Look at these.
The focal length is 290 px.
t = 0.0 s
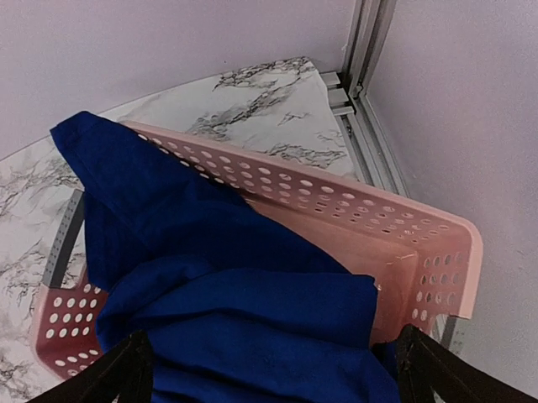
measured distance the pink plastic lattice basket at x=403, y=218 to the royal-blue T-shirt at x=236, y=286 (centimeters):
12.5
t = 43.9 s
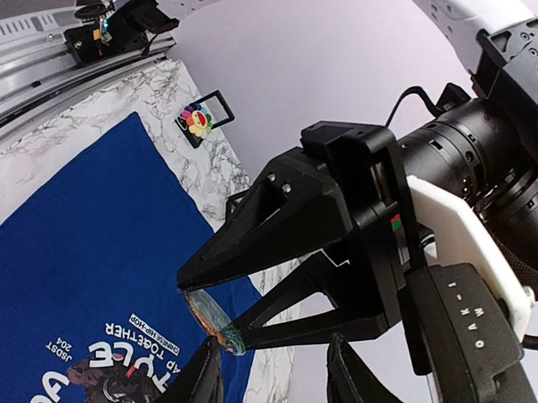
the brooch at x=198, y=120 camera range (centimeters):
52.0
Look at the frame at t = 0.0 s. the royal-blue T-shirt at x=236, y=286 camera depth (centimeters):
18.2
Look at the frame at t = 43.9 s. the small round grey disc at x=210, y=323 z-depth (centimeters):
10.8
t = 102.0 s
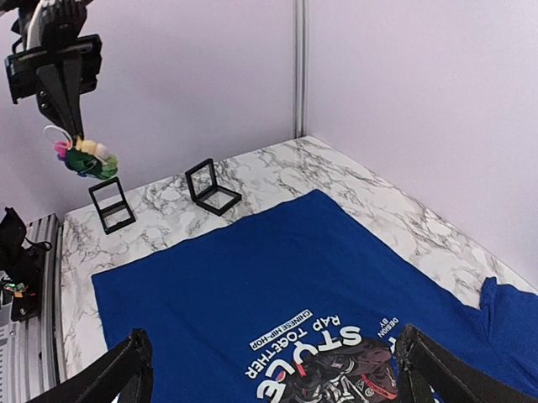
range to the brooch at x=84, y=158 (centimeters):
23.0
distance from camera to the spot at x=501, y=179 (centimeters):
37.7
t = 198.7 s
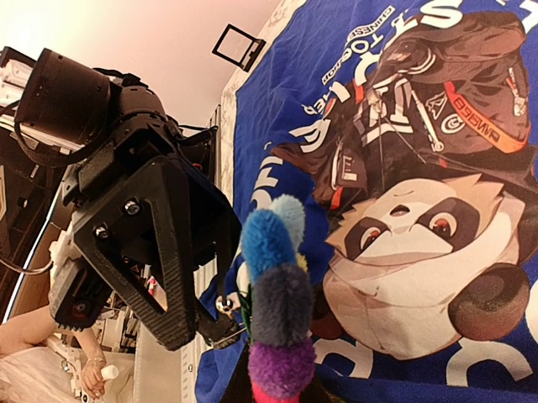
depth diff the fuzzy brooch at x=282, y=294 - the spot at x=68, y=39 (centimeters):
-45.8
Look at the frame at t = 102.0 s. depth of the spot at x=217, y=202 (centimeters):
57.5
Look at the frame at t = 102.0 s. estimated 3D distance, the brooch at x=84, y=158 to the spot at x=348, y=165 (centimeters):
58.7
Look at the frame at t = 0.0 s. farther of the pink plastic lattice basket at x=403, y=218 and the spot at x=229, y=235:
spot at x=229, y=235
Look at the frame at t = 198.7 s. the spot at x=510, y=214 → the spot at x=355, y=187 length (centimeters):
7.8
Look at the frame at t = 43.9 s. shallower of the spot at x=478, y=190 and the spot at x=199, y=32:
spot at x=478, y=190
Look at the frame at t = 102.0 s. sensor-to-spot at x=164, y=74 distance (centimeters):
57.4
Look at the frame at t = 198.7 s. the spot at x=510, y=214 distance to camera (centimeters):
7.3
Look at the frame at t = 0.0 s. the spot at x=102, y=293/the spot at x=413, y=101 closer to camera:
spot at x=102, y=293
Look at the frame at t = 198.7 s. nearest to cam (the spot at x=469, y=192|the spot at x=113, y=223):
spot at x=469, y=192
